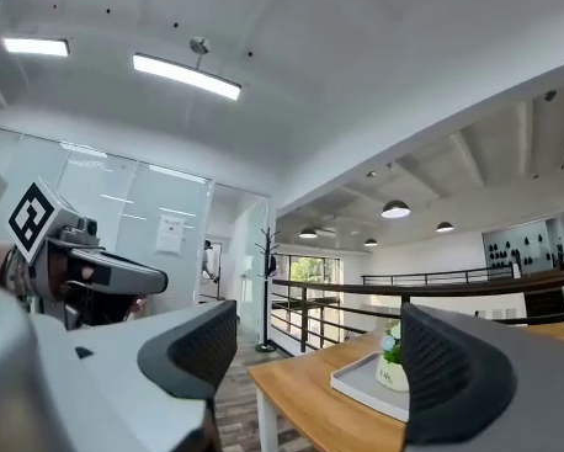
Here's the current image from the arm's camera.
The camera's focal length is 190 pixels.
More than 1m between the camera and the point at <179, 243>?
Yep
whether the point at <420, 116> is farther from the viewer than the point at <261, 53>
Nope
Quick one: depth of the point at <306, 177> (m)? Just the number.
2.56
In this picture, how far from the camera is the point at <347, 84> (m)? Just the number.
1.99
distance the point at <261, 53> and the point at <347, 84>
Use m. Just the number.
1.23
Please tell me the depth of the point at <306, 100> as seen from the camera. Use m. Just the number.
2.60
Estimate depth: the point at <197, 244>. Use m. Just the number.
2.51
